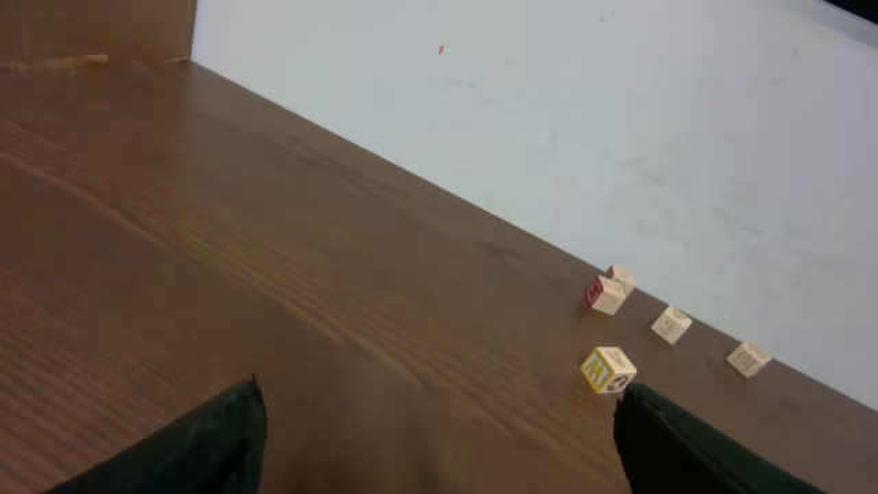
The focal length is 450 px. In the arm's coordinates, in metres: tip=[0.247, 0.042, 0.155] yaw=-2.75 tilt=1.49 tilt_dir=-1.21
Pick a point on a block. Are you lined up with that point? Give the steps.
Block: pixel (608, 369)
Where the gripper would land if it went straight down: below the image
Error right in the image ≈ 0.218 m
Error up in the image ≈ 0.217 m
Image right, in the arm's axes = (cos(yaw), sin(yaw)) = (cos(-2.75), sin(-2.75)) = (-0.924, -0.382)
Image up, in the arm's axes = (-sin(yaw), cos(yaw)) = (0.382, -0.924)
Move = error right * image right + error up * image up = 0.218 * (-0.924, -0.382) + 0.217 * (0.382, -0.924) = (-0.119, -0.284) m
Goal = tip + move = (0.247, 0.042) + (-0.119, -0.284) = (0.128, -0.242) m
Length of the move = sqrt((-0.119)^2 + (-0.284)^2) = 0.308 m
Lined up (within 0.02 m)? 0.308 >= 0.02, so no
